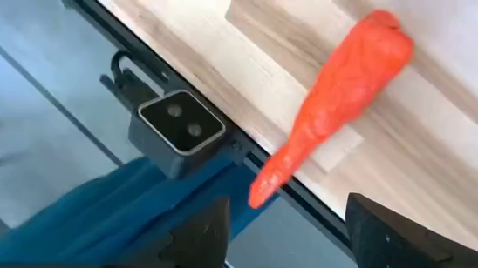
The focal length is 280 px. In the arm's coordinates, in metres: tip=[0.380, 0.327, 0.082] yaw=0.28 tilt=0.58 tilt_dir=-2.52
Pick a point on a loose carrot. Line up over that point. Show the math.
Loose carrot: at (338, 99)
Going straight down, the gripper lands at: (353, 128)
Offset right in the picture ≈ -0.003 m
Offset up in the picture ≈ 0.027 m
Picture right, in the arm's axes = (cos(yaw), sin(yaw)) = (cos(0.28), sin(0.28)) = (0.961, 0.276)
Picture up, in the arm's axes = (-sin(yaw), cos(yaw)) = (-0.276, 0.961)
Move = offset right · picture right + offset up · picture up = -0.003 · (0.961, 0.276) + 0.027 · (-0.276, 0.961) = (-0.010, 0.025) m
Target = tip + move = (0.380, 0.327) + (-0.010, 0.025) = (0.370, 0.352) m
Distance to move = √((-0.010)² + 0.025²) = 0.027 m
Lined up to begin with (within 0.02 m)? 0.027 ≥ 0.02, so no
